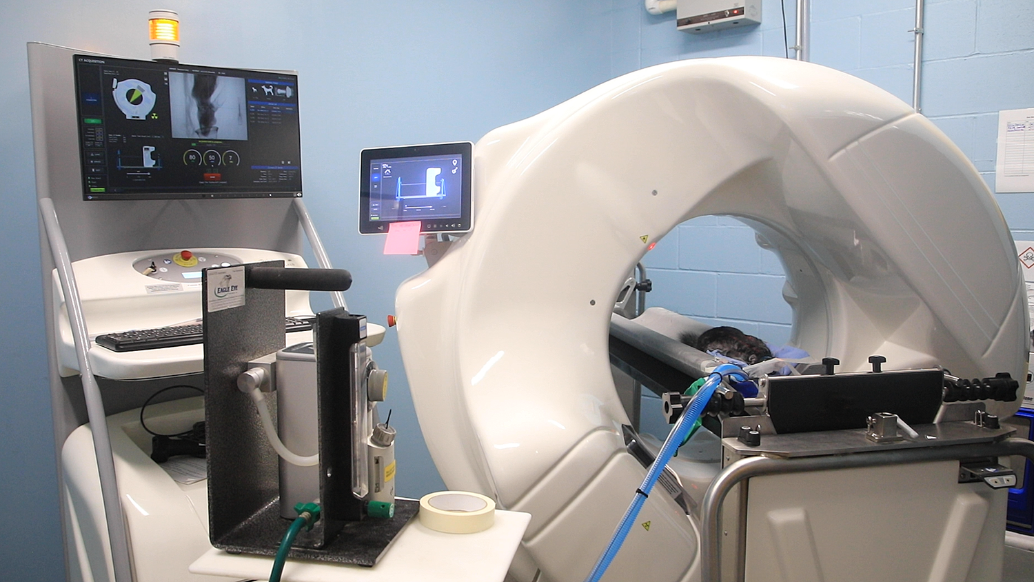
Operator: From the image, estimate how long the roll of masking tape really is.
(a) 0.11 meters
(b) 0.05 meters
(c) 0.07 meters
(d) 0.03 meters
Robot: (a) 0.11 meters
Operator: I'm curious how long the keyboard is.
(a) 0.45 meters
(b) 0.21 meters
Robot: (a) 0.45 meters
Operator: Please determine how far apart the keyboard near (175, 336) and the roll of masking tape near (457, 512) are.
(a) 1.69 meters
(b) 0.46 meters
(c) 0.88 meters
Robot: (c) 0.88 meters
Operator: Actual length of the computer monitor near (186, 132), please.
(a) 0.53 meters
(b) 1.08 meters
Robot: (a) 0.53 meters
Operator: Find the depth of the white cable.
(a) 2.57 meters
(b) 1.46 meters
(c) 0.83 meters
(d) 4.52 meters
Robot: (b) 1.46 meters
